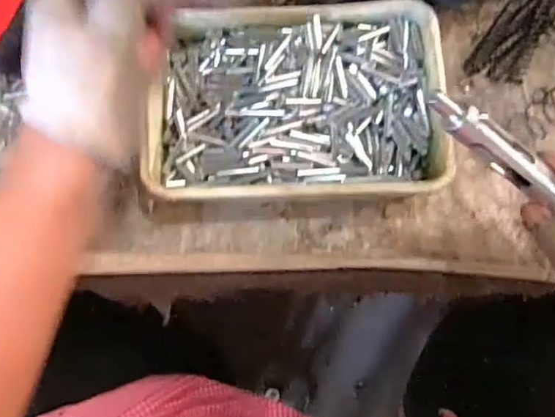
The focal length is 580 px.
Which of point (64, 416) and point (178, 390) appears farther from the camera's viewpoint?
point (178, 390)

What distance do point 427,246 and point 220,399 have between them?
30.0 centimetres

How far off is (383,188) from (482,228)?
3.14 inches

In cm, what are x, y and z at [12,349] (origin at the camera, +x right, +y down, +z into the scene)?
(-14.5, 7.7, 31.4)

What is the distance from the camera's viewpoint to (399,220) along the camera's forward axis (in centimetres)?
39.8

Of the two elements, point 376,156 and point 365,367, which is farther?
point 365,367

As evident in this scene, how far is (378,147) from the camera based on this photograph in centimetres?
39.0

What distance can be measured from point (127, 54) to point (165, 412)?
372 mm

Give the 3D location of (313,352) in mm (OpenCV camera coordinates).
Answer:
(59, 234, 955)

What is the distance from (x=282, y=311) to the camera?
960mm

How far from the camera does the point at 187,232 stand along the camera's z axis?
0.394 metres

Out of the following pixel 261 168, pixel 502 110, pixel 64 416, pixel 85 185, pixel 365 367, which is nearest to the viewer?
pixel 85 185

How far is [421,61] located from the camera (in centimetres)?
39.8

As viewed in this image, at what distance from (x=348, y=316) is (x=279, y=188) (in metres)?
0.640

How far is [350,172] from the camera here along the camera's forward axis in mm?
396

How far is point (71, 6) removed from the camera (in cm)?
26.0

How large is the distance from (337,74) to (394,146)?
62mm

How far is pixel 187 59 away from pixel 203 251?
0.136 m

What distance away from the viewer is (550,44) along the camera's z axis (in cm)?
43.5

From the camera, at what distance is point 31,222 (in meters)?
0.276

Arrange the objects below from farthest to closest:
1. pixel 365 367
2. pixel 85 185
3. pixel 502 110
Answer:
pixel 365 367
pixel 502 110
pixel 85 185

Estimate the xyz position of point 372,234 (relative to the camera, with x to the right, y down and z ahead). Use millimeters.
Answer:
(64, 18, 396)

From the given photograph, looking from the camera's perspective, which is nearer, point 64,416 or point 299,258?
point 299,258
